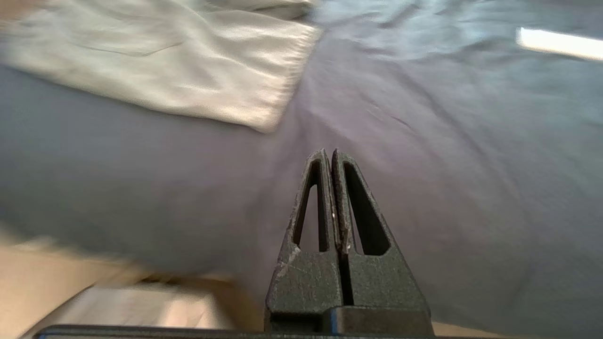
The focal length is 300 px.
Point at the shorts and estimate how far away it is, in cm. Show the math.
Location: (188, 70)
Edges: (11, 66), (303, 66)
Size in the image = 303 - 11 = 292 px
Actual size ≈ 47.7 cm
Distance = focal length * actual size / size in the image = 300 * 47.7 / 292 = 49.0 cm
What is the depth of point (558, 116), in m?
0.370
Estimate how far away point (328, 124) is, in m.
0.382
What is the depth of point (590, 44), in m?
0.456
